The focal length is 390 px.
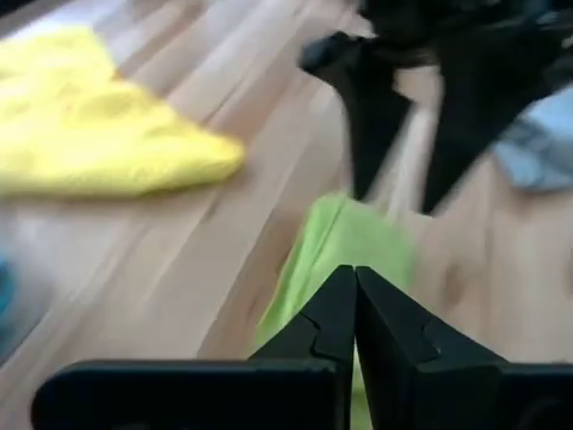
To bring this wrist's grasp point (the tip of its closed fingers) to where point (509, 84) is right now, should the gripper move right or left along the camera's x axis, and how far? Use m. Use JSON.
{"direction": "right", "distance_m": 0.091}

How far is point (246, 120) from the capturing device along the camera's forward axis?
0.36 meters

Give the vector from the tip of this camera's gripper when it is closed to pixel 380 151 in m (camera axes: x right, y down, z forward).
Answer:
(0.037, -0.059, 0.126)

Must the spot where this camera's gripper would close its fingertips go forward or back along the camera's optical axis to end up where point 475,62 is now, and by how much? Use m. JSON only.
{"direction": "forward", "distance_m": 0.077}

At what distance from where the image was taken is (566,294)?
0.30 m

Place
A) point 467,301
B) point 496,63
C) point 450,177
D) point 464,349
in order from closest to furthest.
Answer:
point 464,349 < point 496,63 < point 450,177 < point 467,301

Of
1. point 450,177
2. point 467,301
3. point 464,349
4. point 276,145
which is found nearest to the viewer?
point 464,349

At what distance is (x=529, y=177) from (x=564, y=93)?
0.546 feet

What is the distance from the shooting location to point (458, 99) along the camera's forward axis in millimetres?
200

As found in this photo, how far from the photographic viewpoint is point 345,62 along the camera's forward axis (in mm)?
214

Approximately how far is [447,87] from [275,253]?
163mm

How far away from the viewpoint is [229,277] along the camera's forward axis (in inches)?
11.03

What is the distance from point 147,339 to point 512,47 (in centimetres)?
26.3

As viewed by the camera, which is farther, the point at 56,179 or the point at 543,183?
the point at 543,183

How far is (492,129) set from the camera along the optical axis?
7.95 inches

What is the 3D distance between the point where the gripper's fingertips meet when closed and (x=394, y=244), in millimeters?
210

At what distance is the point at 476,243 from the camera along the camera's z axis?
318 millimetres

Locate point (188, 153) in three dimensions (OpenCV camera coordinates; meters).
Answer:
(-0.075, -0.048, 0.309)

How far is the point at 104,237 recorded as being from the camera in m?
0.29

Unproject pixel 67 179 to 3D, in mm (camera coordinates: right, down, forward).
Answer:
(-155, -25, 290)

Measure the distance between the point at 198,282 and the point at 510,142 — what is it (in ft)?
1.14

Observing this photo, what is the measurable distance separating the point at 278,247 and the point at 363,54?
0.488 ft

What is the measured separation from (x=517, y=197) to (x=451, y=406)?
37.5 cm

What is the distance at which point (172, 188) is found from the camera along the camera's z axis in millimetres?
305

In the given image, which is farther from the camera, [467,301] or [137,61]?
[137,61]

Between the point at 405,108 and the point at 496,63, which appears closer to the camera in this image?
the point at 496,63

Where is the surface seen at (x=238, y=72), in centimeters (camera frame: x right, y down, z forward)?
(-4.9, -14.6, 40.4)
